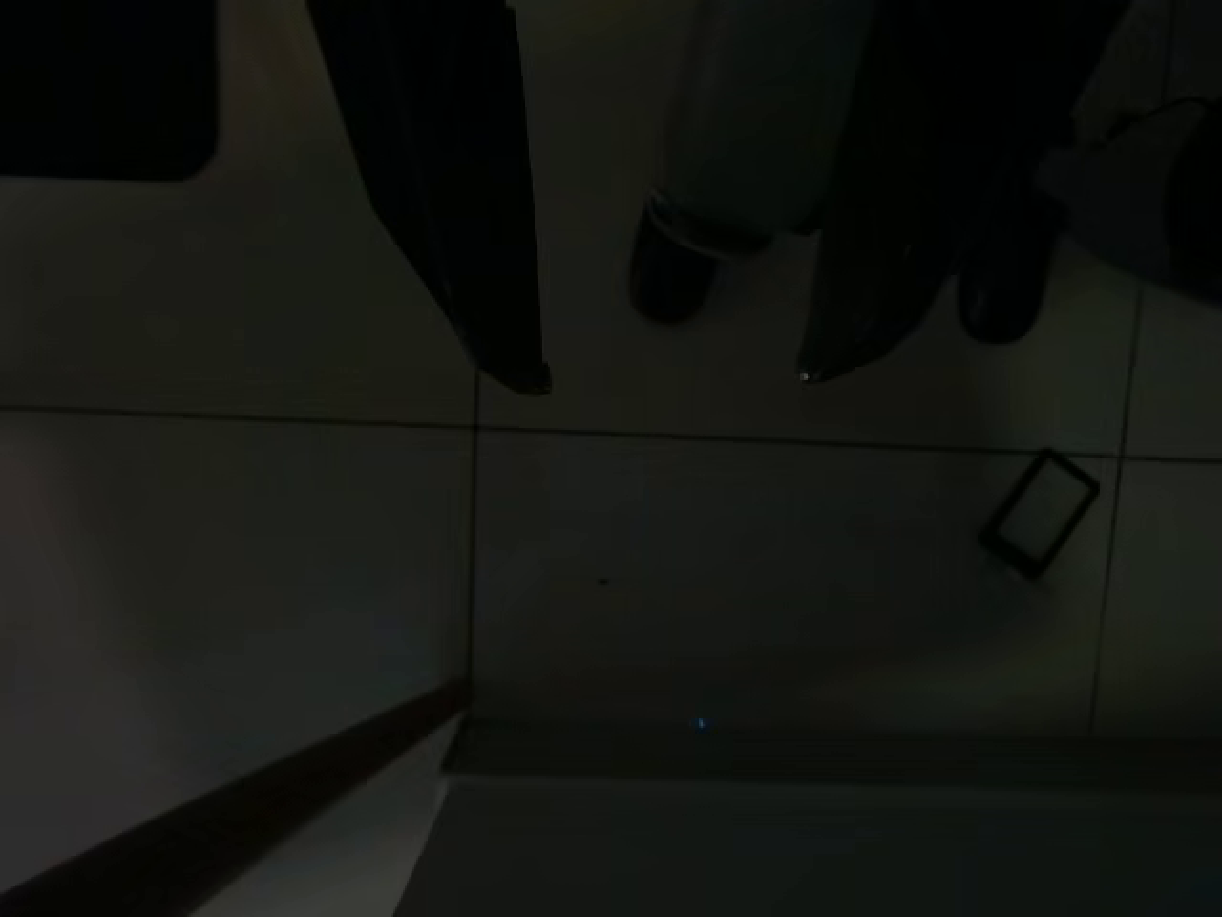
Query: Would you say the small dark rectangle near (1024, 558) is wider than 6 in? Reply YES or NO.
Result: NO
Query: Can u tell how long the small dark rectangle near (1024, 558) is
Result: Tip to tip, the small dark rectangle near (1024, 558) measures about 4.2 in.
Query: I'd like the distance from the camera to the small dark rectangle near (1024, 558).
Result: The camera sees the small dark rectangle near (1024, 558) at a depth of 27.3 in.
